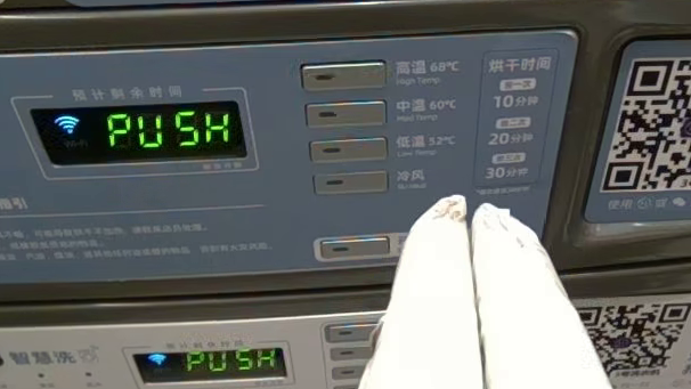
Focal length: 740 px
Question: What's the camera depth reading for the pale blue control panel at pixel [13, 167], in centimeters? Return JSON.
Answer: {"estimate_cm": 27.6}

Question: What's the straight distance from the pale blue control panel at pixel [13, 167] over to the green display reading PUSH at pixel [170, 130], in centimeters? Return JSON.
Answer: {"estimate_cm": 6.0}

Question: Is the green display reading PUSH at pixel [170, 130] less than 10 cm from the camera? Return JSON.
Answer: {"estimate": false}

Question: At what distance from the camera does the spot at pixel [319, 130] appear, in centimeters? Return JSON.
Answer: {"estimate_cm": 26.4}

